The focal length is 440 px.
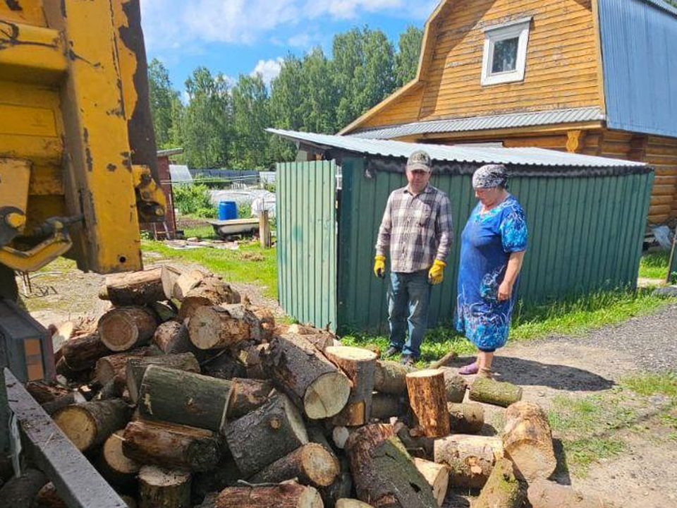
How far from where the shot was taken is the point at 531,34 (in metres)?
10.8

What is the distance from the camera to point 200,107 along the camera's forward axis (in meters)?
57.8

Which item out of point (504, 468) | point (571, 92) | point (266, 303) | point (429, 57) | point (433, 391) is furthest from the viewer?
point (429, 57)

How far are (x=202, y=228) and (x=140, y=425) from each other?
14.7m

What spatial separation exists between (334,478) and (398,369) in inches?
41.2

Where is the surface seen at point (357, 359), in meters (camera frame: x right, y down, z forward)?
(0.12, 0.67, 2.78)

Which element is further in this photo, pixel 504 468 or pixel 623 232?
pixel 623 232

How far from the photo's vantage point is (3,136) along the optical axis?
153cm

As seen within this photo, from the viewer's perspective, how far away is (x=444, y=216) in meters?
4.11

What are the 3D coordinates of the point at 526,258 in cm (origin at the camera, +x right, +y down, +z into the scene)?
(268, 7, 627)

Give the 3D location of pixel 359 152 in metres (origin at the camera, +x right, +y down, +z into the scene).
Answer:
(0.22, -1.08, 4.67)

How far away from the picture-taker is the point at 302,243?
5555mm

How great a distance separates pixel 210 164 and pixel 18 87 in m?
61.6

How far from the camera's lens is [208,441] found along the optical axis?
2301mm

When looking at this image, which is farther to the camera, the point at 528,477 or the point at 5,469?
the point at 528,477

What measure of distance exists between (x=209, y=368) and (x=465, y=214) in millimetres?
3809

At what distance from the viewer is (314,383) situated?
256 centimetres

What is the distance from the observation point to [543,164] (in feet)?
19.8

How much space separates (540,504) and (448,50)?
12.5 meters

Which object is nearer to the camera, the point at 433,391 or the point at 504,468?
the point at 504,468

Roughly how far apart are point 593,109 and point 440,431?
29.5 ft

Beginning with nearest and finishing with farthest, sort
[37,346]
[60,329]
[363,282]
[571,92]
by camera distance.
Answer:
1. [37,346]
2. [60,329]
3. [363,282]
4. [571,92]

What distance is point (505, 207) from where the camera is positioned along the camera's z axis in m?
3.53
